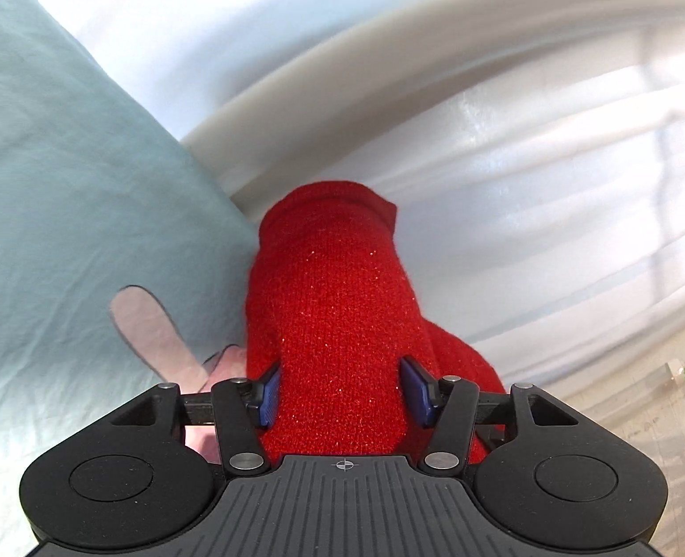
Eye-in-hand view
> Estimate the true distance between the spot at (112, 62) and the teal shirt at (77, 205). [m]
0.172 m
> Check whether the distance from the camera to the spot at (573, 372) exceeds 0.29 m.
Yes
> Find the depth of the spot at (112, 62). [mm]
203 mm
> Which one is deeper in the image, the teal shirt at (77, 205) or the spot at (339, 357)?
The teal shirt at (77, 205)
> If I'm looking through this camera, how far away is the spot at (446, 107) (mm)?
272 mm
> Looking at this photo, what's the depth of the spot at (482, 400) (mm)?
91 mm
